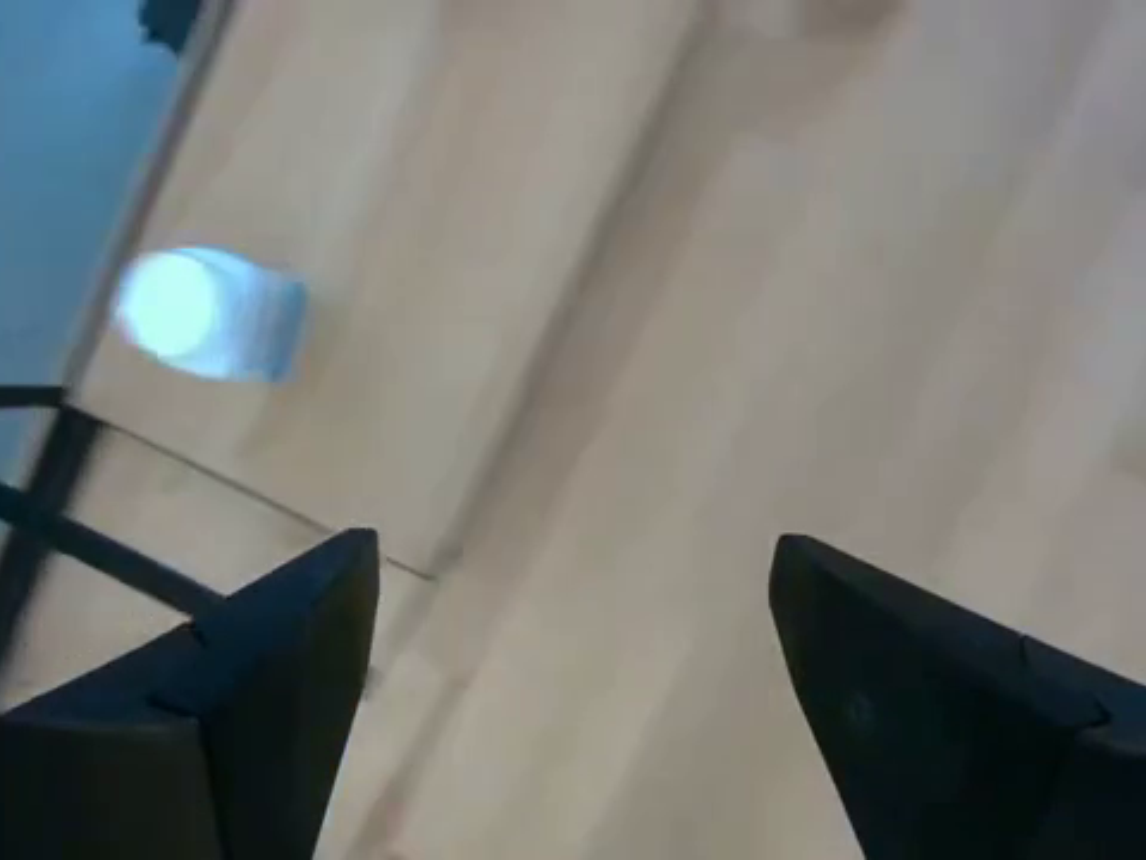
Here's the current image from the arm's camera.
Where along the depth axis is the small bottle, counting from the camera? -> Somewhere near 28.7 centimeters.
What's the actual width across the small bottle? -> Around 5.0 centimeters, I'd say.
